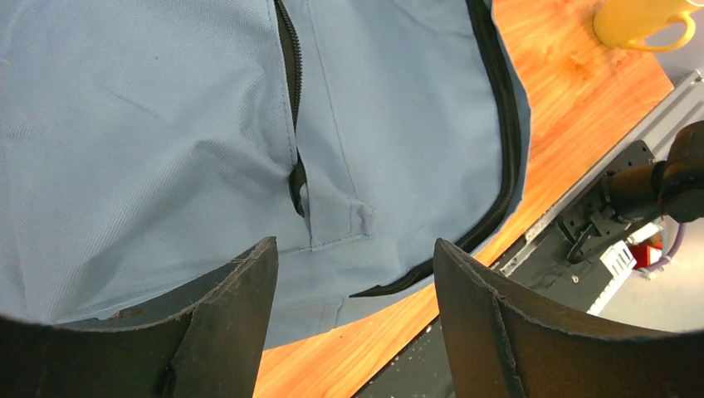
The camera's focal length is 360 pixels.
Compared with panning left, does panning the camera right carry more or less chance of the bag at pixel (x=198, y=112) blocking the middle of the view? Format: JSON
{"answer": "less"}
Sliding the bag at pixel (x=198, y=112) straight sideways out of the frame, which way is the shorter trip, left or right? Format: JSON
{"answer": "left"}
